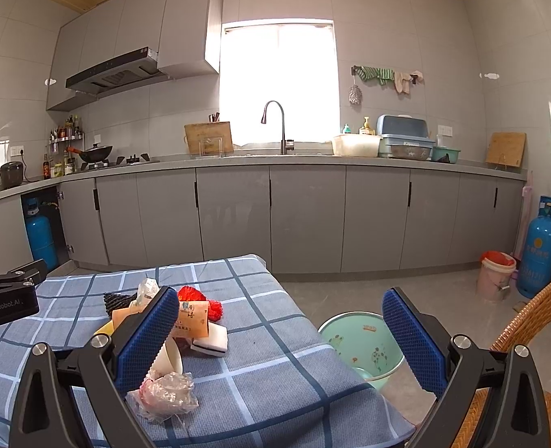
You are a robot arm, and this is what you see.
Can you estimate how far the surface at 398,277 is from the surface at 307,62 in centimeters? approximately 173 centimetres
From this vantage point, how far off is the surface at 96,157 in centimeters? approximately 157 centimetres
Depth of the surface at 385,184 from the viewer in centimeters? approximately 134 centimetres
